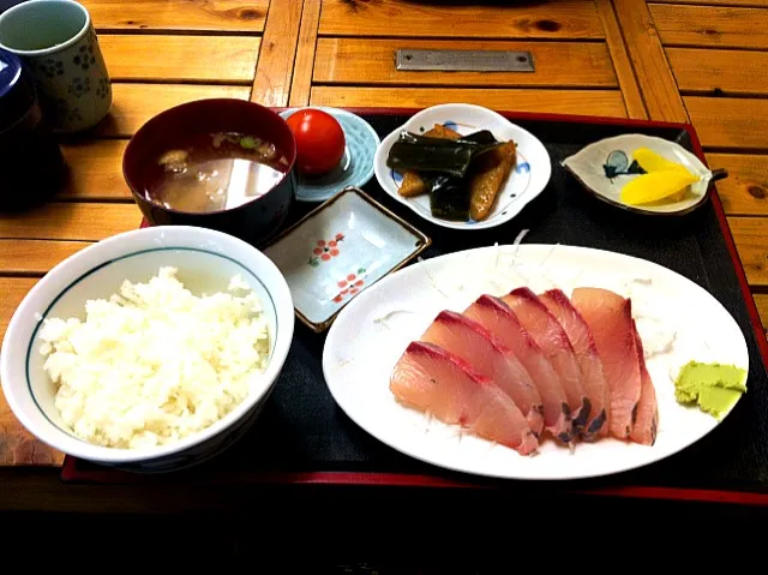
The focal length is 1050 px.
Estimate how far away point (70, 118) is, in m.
0.772
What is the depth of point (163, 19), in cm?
90.9
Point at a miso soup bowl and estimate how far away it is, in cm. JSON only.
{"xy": [208, 123], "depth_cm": 69.5}
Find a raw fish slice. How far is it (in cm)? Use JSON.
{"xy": [613, 351], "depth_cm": 61.7}
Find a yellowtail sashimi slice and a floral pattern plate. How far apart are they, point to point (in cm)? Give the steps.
Yellowtail sashimi slice: at (583, 360), depth ≈ 60.8 cm
Floral pattern plate: at (467, 124), depth ≈ 76.7 cm
Difference in the image plane ≈ 17.1 cm
Depth difference = 76.7 − 60.8 = 15.9 cm
Distance = √(difference in the image plane² + depth difference²) = √(17.1² + 15.9²) = 23.3 cm
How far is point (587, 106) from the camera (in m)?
0.826
